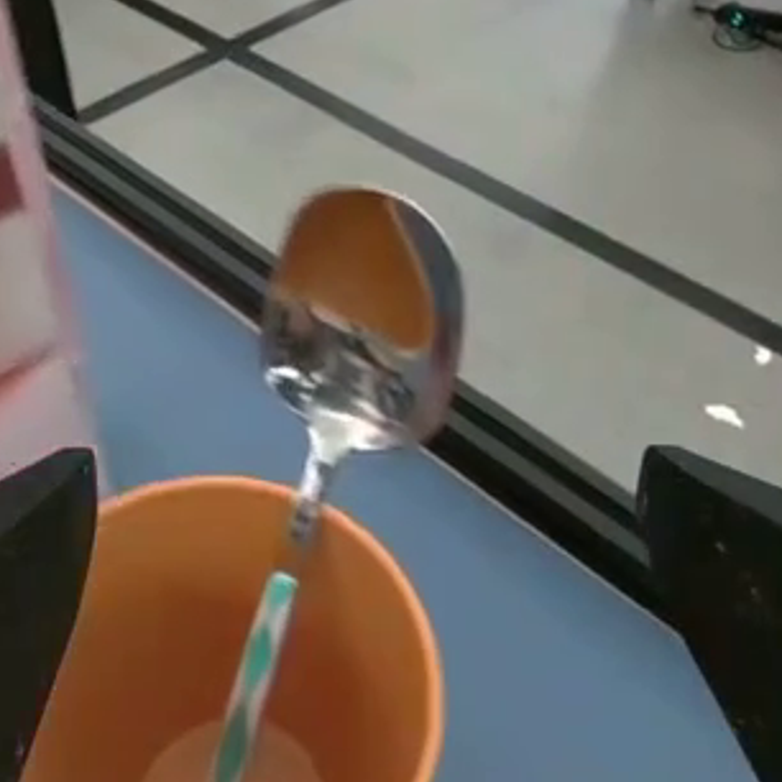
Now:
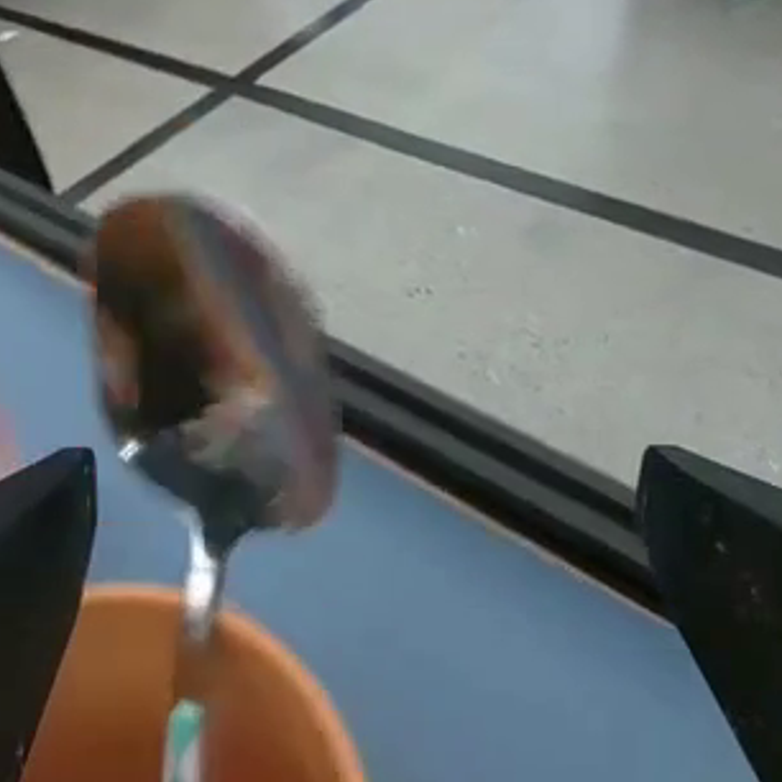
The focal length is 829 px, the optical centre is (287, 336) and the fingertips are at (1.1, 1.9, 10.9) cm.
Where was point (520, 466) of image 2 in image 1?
[526, 453]
